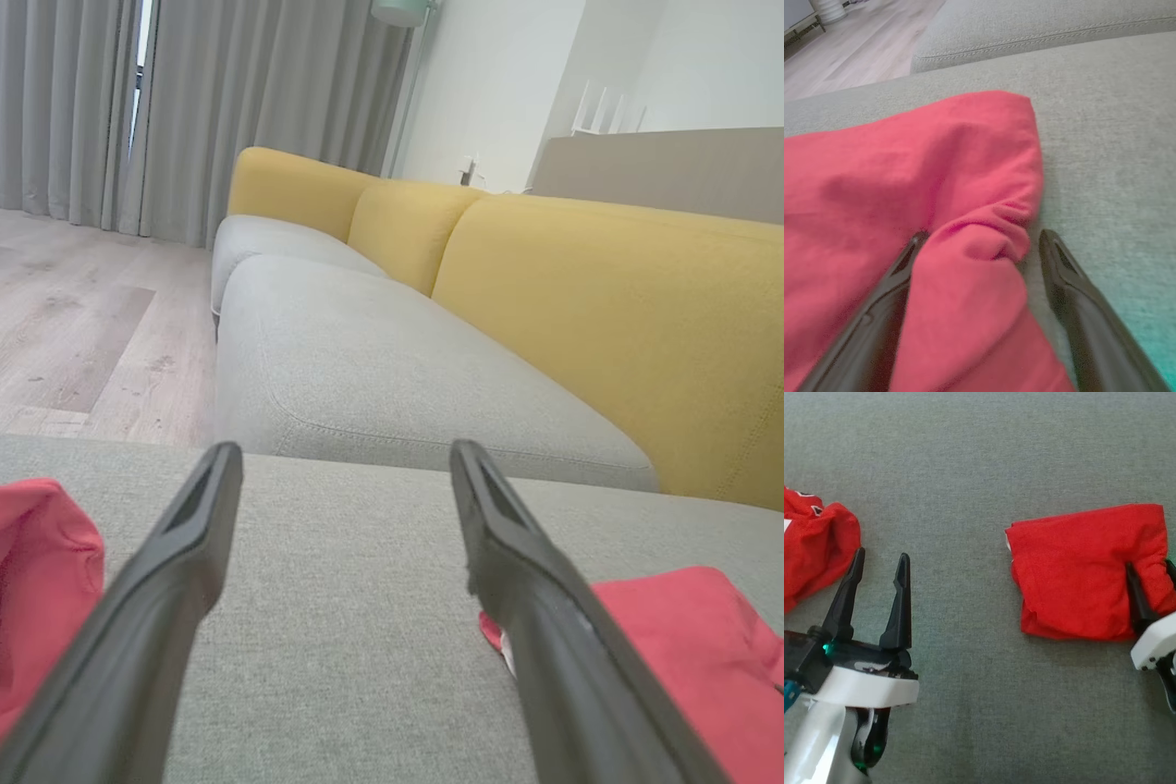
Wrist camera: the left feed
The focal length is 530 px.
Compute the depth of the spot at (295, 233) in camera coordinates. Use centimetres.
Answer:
208.2 cm
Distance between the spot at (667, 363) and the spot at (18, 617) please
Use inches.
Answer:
34.0 in
